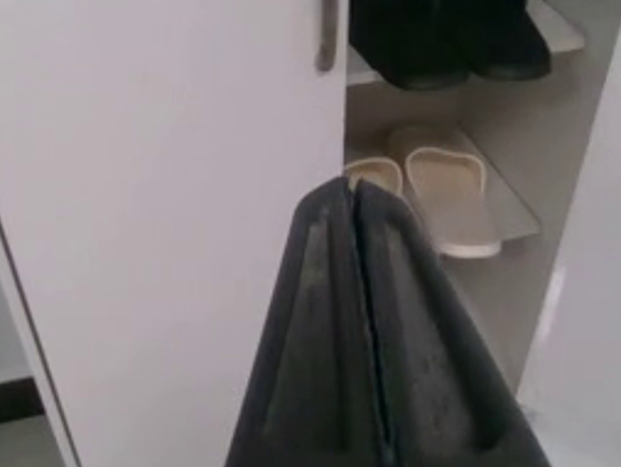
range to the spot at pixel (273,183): 21.8 inches.
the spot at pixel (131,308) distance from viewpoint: 23.1 inches.
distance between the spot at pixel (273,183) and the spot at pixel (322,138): 1.8 inches.
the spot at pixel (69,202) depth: 20.3 inches.
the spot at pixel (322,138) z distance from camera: 21.4 inches.
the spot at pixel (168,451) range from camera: 27.9 inches.
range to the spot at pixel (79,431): 26.0 inches.
